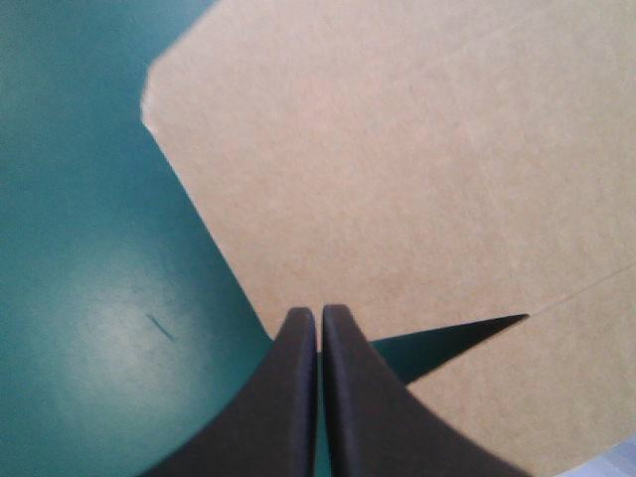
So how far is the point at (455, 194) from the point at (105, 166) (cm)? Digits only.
16.2
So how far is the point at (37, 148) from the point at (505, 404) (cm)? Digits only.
24.1
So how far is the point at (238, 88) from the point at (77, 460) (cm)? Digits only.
19.5
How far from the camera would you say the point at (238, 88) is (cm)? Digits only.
19.1
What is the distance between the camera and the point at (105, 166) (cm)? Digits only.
23.6
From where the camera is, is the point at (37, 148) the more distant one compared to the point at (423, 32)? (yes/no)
yes
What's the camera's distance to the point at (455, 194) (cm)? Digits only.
19.5
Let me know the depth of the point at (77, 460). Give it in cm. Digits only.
24.1
